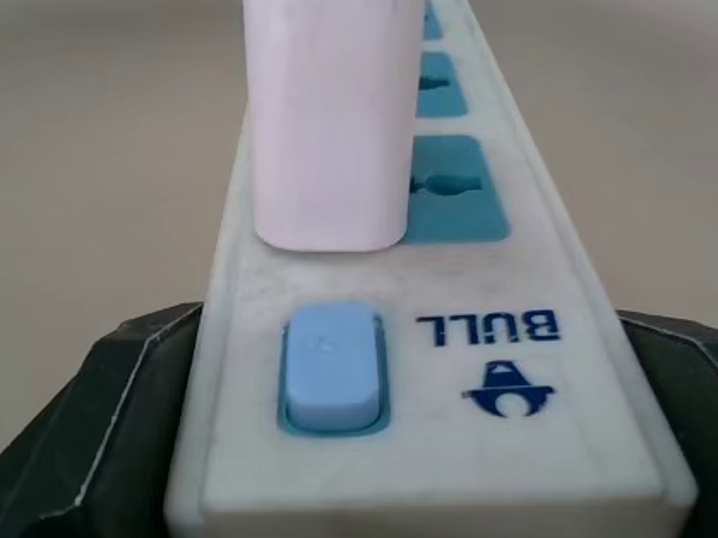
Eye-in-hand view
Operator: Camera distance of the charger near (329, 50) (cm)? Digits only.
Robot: 7.7
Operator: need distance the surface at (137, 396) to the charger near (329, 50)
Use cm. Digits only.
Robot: 4.3
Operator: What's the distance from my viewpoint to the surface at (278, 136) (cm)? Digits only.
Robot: 8.3
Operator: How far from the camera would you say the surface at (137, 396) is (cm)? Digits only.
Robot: 6.8
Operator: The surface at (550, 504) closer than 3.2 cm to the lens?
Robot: no
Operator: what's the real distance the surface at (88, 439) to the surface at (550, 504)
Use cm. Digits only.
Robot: 4.5
